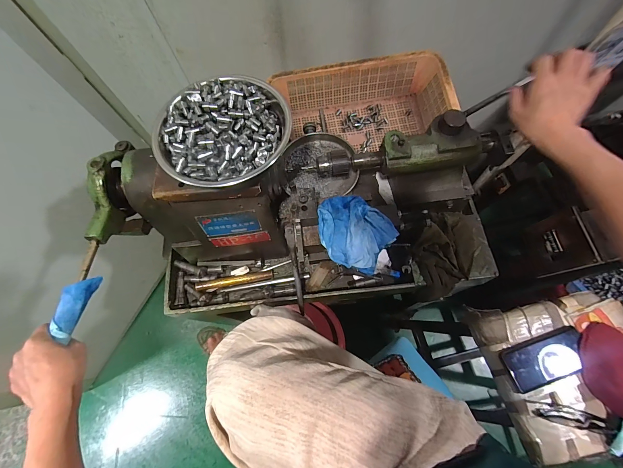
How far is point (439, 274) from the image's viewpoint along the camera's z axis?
56.6cm

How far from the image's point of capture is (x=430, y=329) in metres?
1.013

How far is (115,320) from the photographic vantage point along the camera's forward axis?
3.715ft

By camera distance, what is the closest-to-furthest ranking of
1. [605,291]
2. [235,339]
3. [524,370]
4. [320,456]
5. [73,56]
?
[320,456] → [235,339] → [524,370] → [73,56] → [605,291]

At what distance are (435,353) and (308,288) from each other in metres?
0.879

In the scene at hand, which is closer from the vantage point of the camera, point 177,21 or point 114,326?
point 177,21

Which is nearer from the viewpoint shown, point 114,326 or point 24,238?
point 24,238

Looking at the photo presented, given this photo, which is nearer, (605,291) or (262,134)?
(262,134)

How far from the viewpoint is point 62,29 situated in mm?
609

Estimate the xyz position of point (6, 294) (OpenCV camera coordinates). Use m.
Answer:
(-0.814, 0.161, 0.745)

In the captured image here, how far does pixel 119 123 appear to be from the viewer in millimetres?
809

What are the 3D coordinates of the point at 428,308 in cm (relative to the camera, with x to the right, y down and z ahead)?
(50.2, 31.8, 120.3)

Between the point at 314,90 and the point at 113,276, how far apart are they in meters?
0.989

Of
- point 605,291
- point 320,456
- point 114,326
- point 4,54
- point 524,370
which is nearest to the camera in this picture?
point 320,456

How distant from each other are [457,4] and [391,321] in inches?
44.80

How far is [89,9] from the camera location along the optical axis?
22.99 inches

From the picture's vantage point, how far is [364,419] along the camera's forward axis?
33.3 cm

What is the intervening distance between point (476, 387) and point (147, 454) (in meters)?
1.325

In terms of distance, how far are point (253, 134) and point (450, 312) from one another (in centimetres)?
114.9

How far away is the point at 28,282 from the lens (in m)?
0.770

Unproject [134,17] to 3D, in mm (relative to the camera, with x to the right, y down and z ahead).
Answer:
(-382, -467, 604)

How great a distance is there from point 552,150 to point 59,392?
0.644m

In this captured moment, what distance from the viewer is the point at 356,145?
0.706 metres
